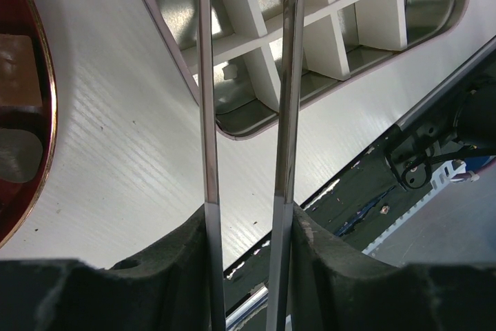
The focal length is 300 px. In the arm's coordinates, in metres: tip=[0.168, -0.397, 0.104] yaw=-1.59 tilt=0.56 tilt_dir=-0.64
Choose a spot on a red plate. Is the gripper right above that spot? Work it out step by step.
Red plate: pixel (3, 16)
Going straight down, the gripper lands at: (209, 143)
Offset right in the picture ≈ -0.106 m
Offset up in the picture ≈ 0.085 m
Picture right, in the arm's axes = (cos(yaw), sin(yaw)) = (cos(-1.59), sin(-1.59)) = (-0.019, -1.000)
Picture up, in the arm's axes = (-sin(yaw), cos(yaw)) = (1.000, -0.019)
Move = offset right · picture right + offset up · picture up = -0.106 · (-0.019, -1.000) + 0.085 · (1.000, -0.019) = (0.087, 0.104) m
Goal = tip + move = (0.168, -0.397) + (0.087, 0.104) = (0.255, -0.293) m
Distance to move = √(0.087² + 0.104²) = 0.136 m
Lined up (within 0.02 m)? 0.136 ≥ 0.02, so no
